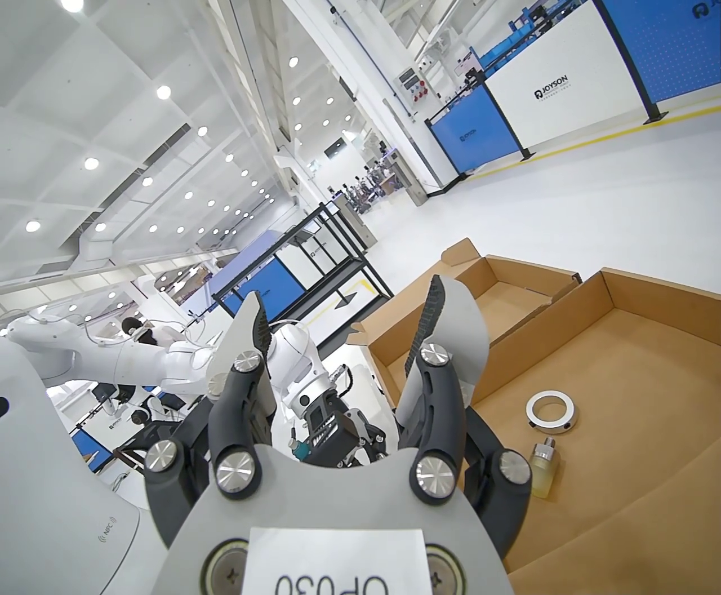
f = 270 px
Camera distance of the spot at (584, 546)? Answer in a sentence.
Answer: Measured from the camera, the spot at (584, 546) is 0.17 m away.
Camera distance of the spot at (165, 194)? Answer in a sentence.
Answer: Measured from the camera, the spot at (165, 194) is 4.96 m away.
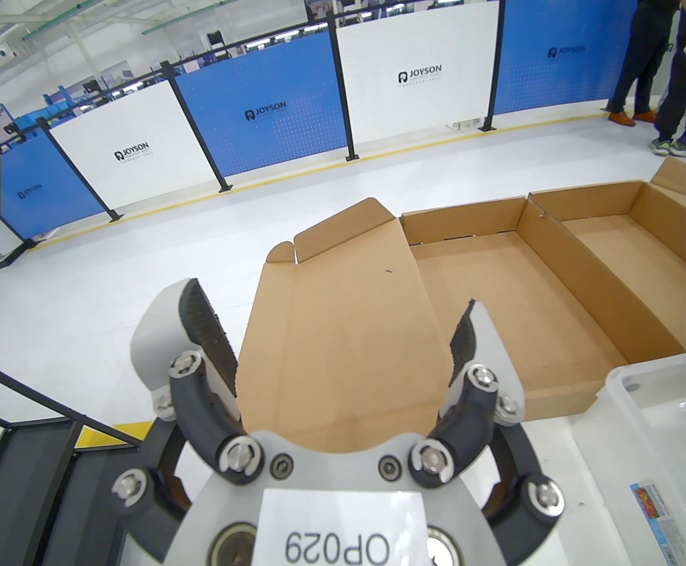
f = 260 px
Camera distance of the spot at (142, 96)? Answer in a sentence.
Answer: Measured from the camera, the spot at (142, 96) is 2.40 m away.
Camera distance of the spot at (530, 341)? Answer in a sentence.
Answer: Measured from the camera, the spot at (530, 341) is 0.31 m away.
